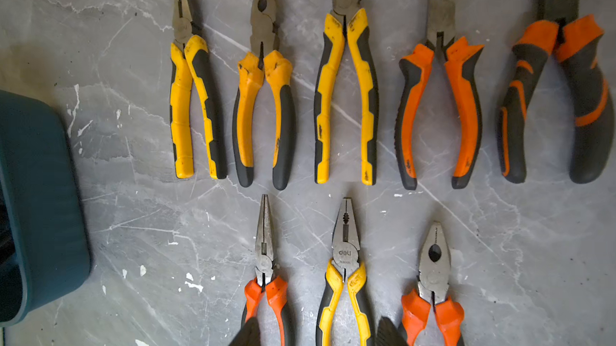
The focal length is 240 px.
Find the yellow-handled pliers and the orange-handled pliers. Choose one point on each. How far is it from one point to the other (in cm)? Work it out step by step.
Yellow-handled pliers: at (188, 47), depth ≈ 21.9 cm
Orange-handled pliers: at (431, 297), depth ≈ 18.9 cm
Difference across the image ≈ 28.7 cm
Depth difference = 21.9 − 18.9 = 3.0 cm
Distance = √(difference across the image² + depth difference²) = √(28.7² + 3.0²) = 28.9 cm
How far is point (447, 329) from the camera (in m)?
0.179
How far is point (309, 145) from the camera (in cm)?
21.6
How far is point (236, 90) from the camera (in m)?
0.230
